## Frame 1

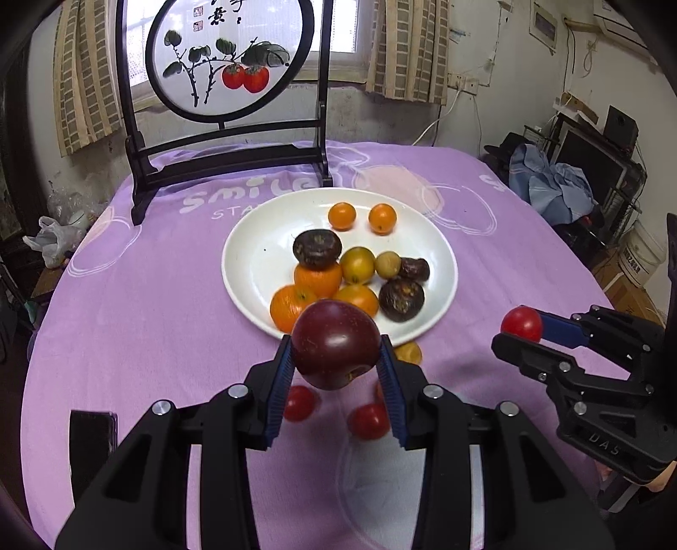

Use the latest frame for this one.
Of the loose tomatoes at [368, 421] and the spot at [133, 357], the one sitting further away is the spot at [133, 357].
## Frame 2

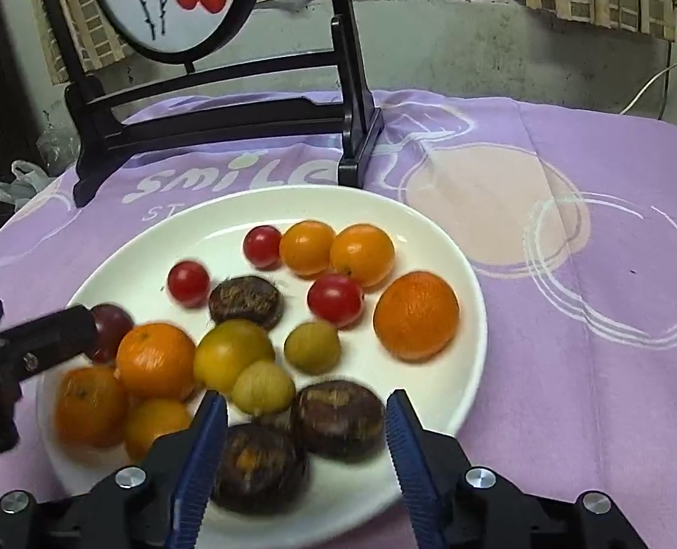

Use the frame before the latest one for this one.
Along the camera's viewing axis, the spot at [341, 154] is 20.0 inches out.
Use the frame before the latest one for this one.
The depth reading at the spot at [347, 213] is 12.7 inches.
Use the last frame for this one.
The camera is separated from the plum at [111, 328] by 8.2 inches.
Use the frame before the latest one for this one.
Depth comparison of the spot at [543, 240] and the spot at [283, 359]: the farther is the spot at [543, 240].
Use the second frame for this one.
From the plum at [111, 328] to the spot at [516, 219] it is 11.0 inches.
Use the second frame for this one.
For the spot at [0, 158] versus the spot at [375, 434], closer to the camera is the spot at [375, 434].
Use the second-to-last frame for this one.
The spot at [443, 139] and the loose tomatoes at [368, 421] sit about 50.6 inches from each other.
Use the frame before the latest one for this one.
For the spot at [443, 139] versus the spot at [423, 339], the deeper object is the spot at [443, 139].
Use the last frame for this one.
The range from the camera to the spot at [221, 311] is 8.7 inches.
